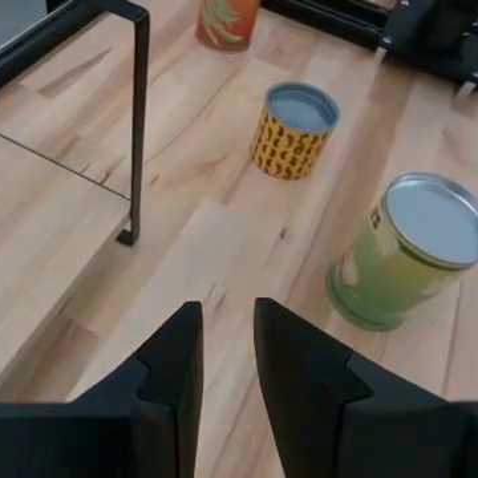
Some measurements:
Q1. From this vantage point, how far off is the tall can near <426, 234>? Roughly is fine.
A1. 10 in

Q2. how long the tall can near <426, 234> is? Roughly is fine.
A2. 5 in

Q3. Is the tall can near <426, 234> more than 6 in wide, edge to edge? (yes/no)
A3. no

